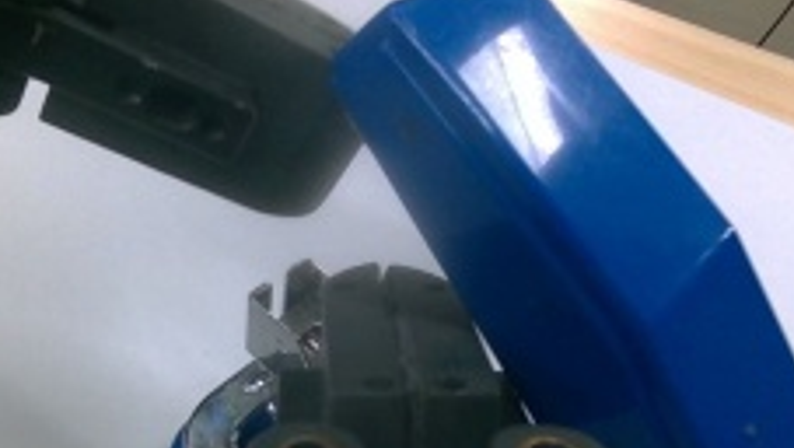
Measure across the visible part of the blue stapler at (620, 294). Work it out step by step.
Actual size: about 2.7 cm
Edge pixels: (506, 365), (732, 225)
Size in pixels = sqrt((732 - 506)^2 + (365 - 225)^2) = 266 px
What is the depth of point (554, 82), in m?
0.075
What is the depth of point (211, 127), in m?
0.093
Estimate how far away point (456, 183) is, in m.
0.073
